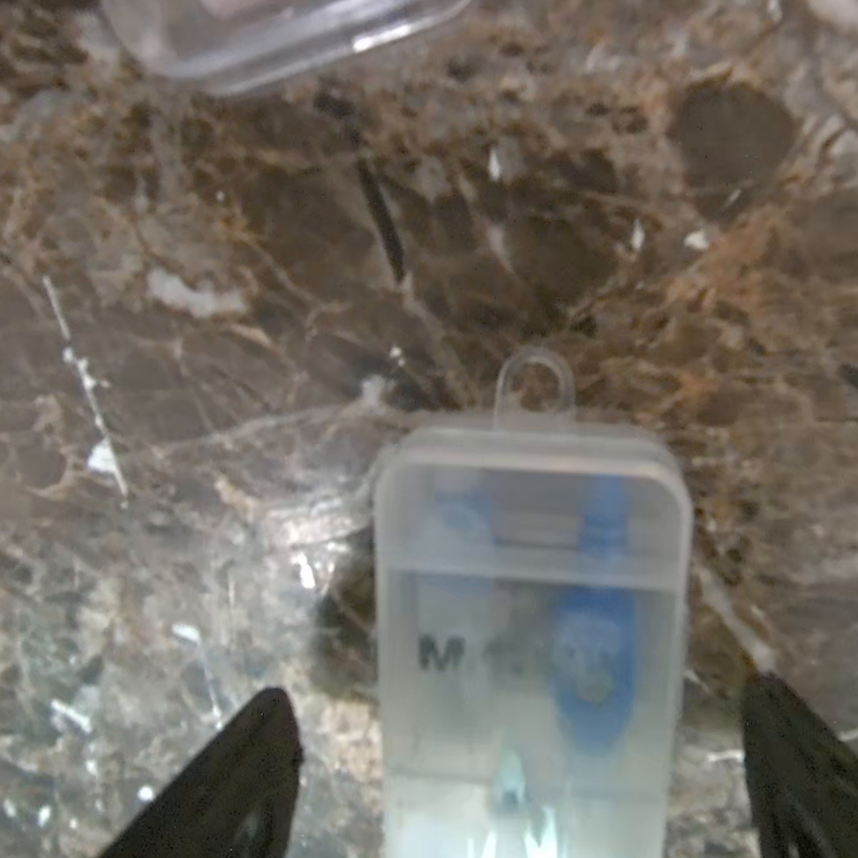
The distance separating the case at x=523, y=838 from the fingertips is 0.015 m.
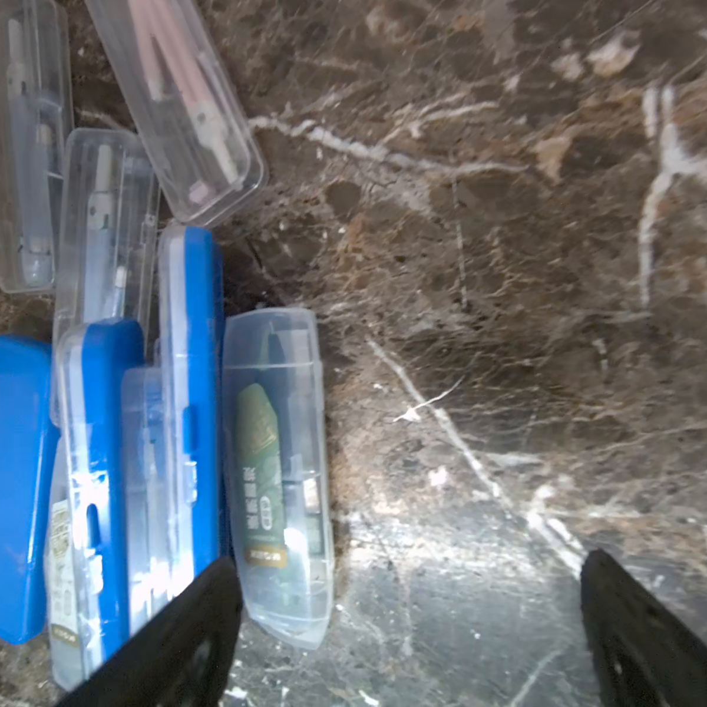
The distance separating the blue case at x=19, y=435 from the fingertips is 0.235 m.
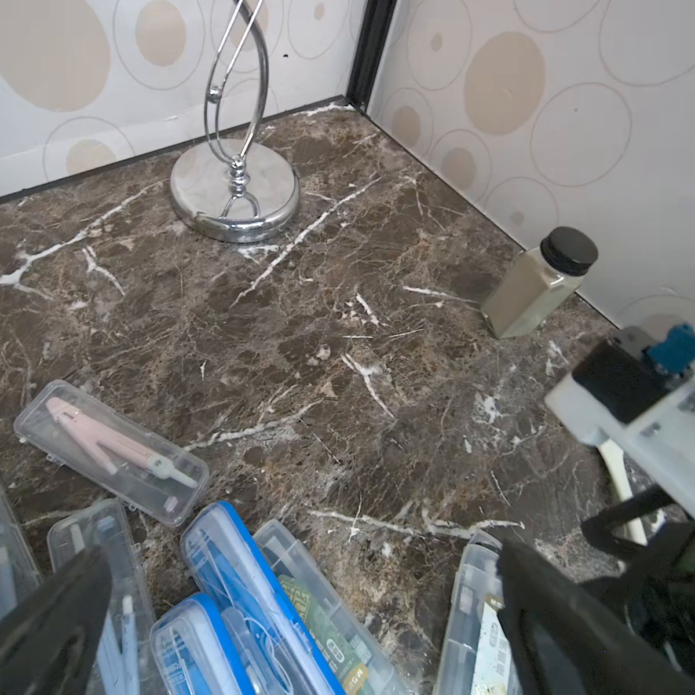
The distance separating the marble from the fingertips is 0.265 m.
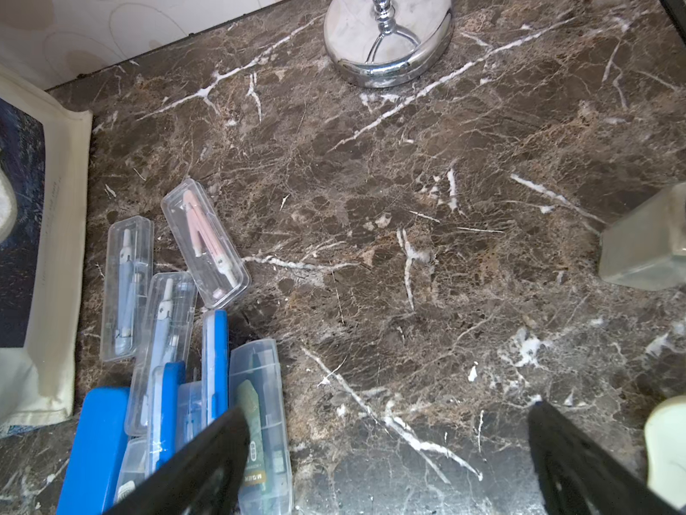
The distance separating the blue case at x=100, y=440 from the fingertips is 0.324 m.
